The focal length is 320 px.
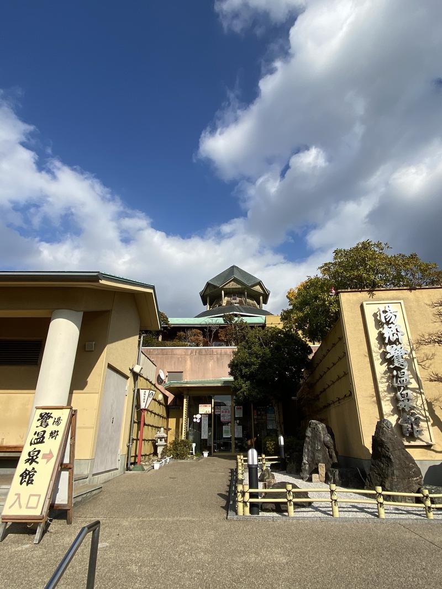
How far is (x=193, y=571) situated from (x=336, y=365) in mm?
8467

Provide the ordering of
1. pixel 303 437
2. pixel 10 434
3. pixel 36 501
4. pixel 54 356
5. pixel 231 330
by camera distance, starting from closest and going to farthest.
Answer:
pixel 36 501
pixel 54 356
pixel 10 434
pixel 303 437
pixel 231 330

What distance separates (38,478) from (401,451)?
22.7ft

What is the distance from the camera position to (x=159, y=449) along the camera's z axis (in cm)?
1311

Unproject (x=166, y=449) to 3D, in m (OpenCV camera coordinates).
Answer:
(-2.49, 7.02, 14.37)

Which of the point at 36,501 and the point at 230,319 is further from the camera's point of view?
the point at 230,319

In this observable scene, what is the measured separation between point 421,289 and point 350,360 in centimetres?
300

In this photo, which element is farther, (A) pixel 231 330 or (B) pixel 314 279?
(A) pixel 231 330

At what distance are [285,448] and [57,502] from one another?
914 cm

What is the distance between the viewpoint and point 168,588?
3.06 meters

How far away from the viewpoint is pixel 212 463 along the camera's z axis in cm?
1259

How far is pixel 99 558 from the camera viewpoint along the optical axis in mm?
3729

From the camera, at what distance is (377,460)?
273 inches

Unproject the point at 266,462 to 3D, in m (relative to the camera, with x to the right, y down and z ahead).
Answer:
(1.67, 6.24, 11.72)

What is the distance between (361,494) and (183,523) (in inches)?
185

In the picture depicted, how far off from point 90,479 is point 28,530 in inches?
107

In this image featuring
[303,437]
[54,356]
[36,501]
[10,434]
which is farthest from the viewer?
[303,437]

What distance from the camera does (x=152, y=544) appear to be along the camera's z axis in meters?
4.16

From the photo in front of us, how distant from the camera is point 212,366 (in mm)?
21938

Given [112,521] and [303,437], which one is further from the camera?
[303,437]

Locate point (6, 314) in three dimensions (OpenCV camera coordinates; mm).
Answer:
(-5327, 507, 7859)

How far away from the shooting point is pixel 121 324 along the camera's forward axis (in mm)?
9648

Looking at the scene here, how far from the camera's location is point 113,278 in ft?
26.0
